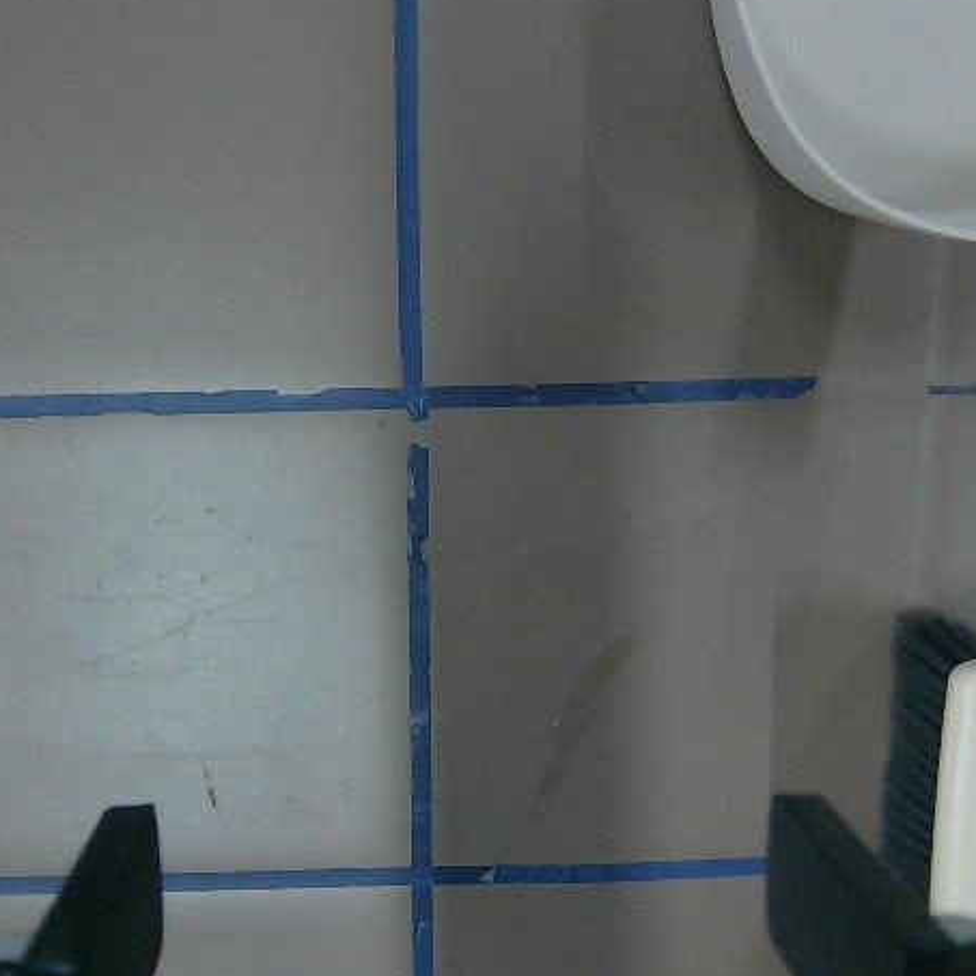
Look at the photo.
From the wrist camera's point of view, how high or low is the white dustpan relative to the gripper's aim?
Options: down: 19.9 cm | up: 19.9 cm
up: 19.9 cm
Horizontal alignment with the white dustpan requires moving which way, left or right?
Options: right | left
right
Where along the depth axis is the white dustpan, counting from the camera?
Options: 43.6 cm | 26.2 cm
43.6 cm
